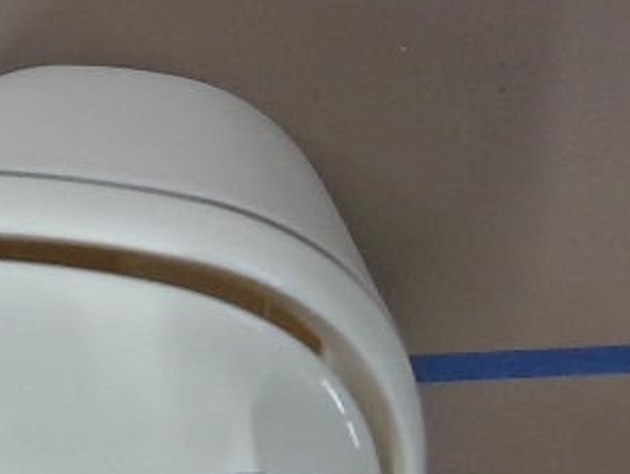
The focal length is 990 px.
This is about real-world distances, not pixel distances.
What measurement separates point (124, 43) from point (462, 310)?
0.13 m

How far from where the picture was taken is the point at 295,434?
0.17 m

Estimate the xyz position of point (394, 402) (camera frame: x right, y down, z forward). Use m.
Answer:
(0.013, 0.028, 0.173)

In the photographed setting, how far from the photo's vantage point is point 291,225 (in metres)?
0.19

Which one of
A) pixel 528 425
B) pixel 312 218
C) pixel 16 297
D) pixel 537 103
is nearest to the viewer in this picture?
pixel 16 297

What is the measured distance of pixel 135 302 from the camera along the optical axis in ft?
0.51

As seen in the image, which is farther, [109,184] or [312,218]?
[312,218]

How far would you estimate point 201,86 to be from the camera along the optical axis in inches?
10.83

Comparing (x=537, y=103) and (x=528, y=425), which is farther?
(x=528, y=425)

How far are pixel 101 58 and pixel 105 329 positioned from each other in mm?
138

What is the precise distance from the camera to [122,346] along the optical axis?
0.520 ft

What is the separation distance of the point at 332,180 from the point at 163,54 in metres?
0.06

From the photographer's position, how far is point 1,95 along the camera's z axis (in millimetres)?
235

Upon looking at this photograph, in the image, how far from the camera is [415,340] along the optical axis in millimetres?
319

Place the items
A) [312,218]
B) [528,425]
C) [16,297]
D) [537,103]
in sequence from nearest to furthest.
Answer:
1. [16,297]
2. [312,218]
3. [537,103]
4. [528,425]

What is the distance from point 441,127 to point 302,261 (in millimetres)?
141

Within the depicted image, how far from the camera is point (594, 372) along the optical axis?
0.33 metres

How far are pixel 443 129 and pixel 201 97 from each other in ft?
0.24

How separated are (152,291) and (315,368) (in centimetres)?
3.0

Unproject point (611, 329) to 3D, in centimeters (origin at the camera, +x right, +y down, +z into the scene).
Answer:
(9.2, 2.9, 32.5)

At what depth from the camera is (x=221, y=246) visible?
157 mm

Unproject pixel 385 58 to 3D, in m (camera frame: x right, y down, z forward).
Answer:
(0.020, -0.051, 0.284)
